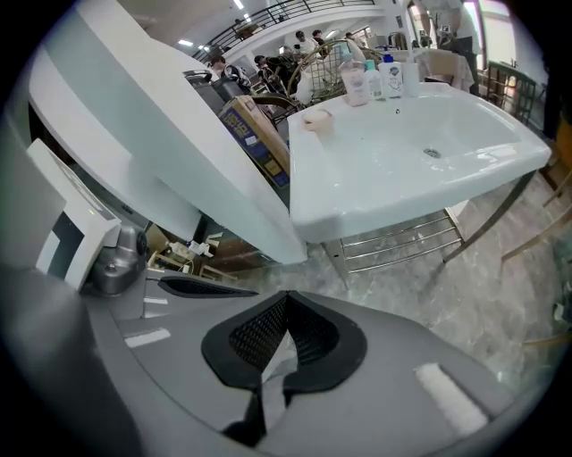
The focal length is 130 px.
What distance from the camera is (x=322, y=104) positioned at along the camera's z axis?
36.7cm

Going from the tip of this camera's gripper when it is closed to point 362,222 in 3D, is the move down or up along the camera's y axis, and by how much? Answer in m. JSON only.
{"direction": "up", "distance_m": 0.057}

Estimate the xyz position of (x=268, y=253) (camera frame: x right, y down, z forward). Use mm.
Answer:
(-124, 183, 889)

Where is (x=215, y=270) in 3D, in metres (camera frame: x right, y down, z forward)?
(-0.603, 0.383, 1.034)

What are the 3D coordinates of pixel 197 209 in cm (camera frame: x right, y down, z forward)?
(-93.4, -17.3, 126.0)

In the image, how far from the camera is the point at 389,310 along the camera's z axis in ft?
1.955

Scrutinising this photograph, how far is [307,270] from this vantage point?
96.6cm

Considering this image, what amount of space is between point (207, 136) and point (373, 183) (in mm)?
487

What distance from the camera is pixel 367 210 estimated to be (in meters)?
0.130

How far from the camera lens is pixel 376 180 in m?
0.143

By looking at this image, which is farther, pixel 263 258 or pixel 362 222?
pixel 263 258

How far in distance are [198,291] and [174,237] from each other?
1.421 meters

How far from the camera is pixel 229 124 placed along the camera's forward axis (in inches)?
24.75

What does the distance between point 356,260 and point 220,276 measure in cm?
132.4

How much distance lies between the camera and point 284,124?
1.974 m

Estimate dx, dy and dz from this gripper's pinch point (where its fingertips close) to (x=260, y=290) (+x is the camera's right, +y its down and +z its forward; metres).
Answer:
(-0.212, 0.485, 0.936)

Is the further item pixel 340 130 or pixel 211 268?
pixel 211 268

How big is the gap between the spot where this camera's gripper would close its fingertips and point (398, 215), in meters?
0.153

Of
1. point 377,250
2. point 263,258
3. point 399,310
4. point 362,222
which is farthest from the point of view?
point 263,258

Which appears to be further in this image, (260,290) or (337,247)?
(260,290)

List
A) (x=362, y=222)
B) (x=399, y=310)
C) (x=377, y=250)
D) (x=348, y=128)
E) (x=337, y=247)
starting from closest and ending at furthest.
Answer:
(x=362, y=222) < (x=337, y=247) < (x=348, y=128) < (x=399, y=310) < (x=377, y=250)

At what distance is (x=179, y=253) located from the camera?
1.078 m

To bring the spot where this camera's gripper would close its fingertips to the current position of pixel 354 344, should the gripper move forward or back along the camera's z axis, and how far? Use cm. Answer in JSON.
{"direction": "back", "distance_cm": 6.6}

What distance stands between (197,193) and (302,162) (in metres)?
0.419

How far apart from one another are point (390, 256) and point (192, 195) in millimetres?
1117

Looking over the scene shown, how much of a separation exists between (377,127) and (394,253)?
78.8 centimetres

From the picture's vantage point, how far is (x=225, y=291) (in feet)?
0.375
